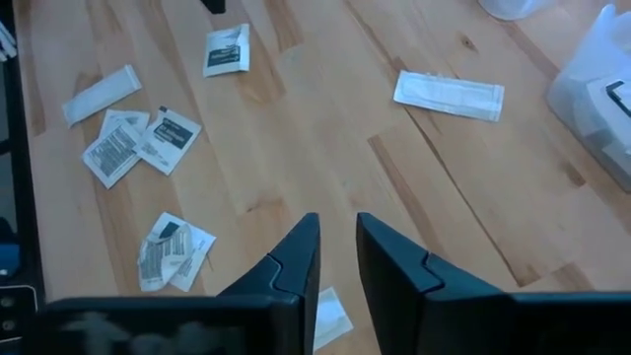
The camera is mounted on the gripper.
**How far is pixel (338, 309) from where the picture was taken in inches? No need to be exact. Just the number.**
10

**how far apart pixel (383, 327) and pixel (338, 309)
Give it in inches. No need to be exact. Just the number.**
7

**Could you tell me how far apart pixel (457, 91) and pixel (106, 183) really are in inches? No need to be exact. Just the number.**
13

**Along the optical axis, what's the offset from pixel (585, 76) to pixel (106, 183) in inches? No need to be exact. Just the number.**
3

**Estimate depth: pixel (315, 227). Give it in inches. No need to be exact. Just the number.**
4

**Range to pixel (383, 327) in inches? No need to be exact. Just the number.**
3

**How far away from the viewer does pixel (457, 91) sit in inches? No need to be exact. Just the number.**
11

